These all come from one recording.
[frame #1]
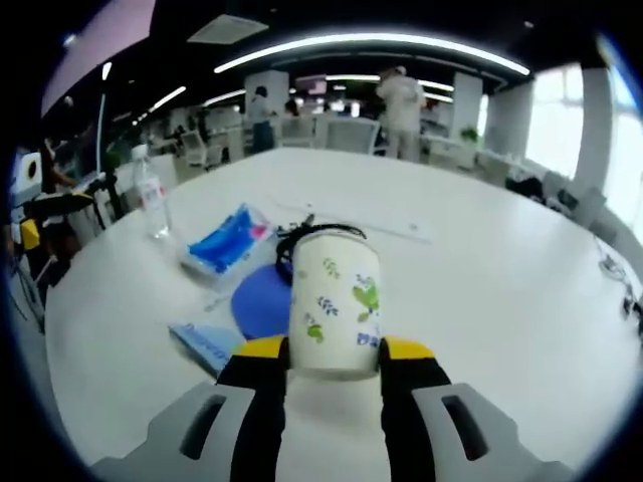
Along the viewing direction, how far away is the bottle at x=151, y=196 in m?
0.264 m.
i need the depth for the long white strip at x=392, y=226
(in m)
0.346 m.
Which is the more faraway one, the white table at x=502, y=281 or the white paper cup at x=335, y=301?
The white table.
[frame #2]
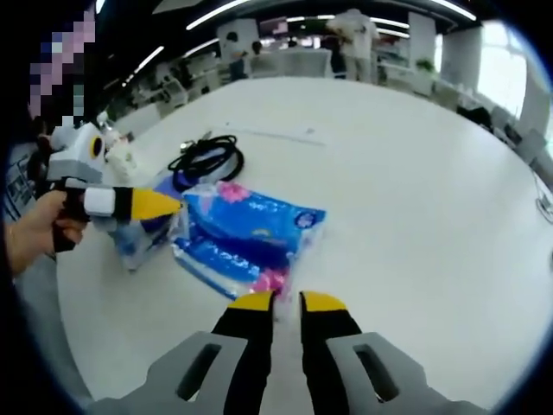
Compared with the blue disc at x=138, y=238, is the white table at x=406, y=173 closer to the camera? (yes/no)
No.
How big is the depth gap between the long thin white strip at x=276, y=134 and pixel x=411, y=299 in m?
0.187 m.
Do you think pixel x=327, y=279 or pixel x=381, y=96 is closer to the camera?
Pixel x=327, y=279.
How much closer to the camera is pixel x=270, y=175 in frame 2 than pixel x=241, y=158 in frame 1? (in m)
3.402 m.
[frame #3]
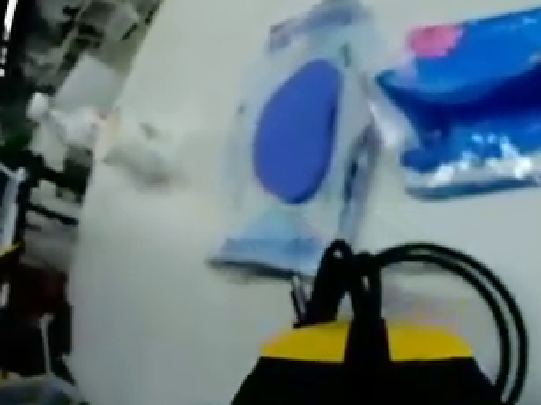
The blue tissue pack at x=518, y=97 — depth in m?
0.143 m.
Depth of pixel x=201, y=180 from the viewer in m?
0.355 m.
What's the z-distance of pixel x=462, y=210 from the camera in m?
0.168 m.
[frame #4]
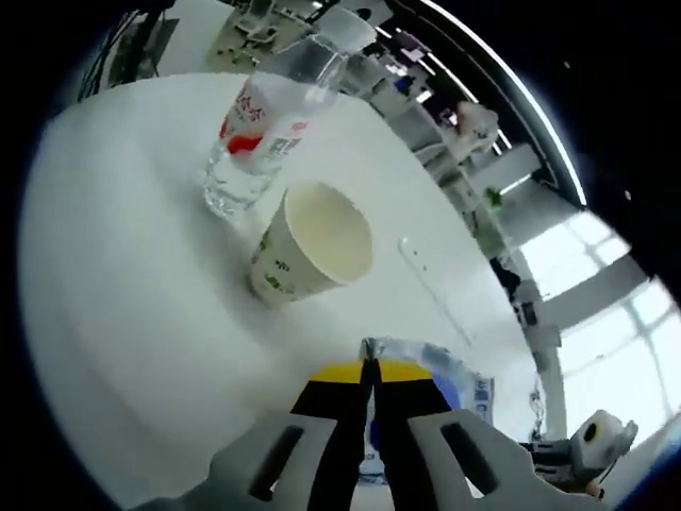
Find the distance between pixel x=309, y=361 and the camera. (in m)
0.163 m.
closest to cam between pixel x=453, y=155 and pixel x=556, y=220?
Pixel x=453, y=155.
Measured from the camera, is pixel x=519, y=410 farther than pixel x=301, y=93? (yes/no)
Yes.
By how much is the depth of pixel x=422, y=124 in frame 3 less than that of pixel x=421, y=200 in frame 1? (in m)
0.272 m.
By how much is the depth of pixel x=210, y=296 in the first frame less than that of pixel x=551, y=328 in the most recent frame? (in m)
1.307 m.
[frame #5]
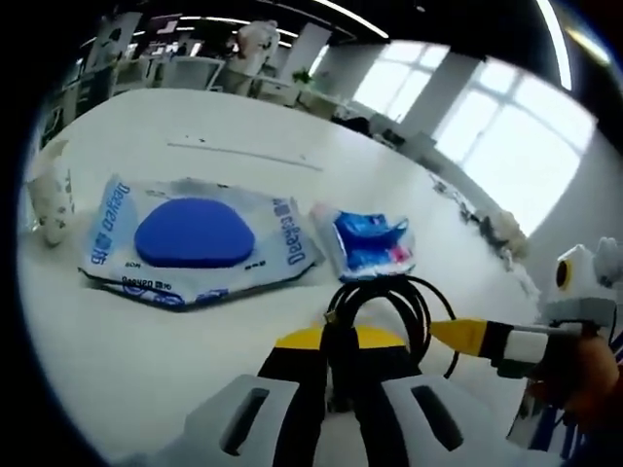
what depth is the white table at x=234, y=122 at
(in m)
0.381 m.
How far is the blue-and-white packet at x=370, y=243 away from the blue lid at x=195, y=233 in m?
0.187 m.
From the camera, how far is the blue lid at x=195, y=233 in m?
0.142 m.
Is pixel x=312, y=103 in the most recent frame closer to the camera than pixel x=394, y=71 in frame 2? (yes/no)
No.
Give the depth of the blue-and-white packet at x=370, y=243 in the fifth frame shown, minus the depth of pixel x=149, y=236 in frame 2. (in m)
0.066 m.
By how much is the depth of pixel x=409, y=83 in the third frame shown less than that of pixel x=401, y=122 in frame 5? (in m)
2.382 m.
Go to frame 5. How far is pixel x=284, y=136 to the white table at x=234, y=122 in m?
0.130 m.
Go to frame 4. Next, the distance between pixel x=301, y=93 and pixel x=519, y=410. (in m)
0.880 m.
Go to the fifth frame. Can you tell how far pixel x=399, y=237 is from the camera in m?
0.277 m.
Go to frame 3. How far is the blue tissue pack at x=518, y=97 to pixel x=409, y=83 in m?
0.057 m.
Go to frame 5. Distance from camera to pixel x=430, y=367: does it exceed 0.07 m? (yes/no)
Yes.
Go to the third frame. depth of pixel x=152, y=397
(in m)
0.334 m.
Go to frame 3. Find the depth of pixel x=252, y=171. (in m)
0.284 m.
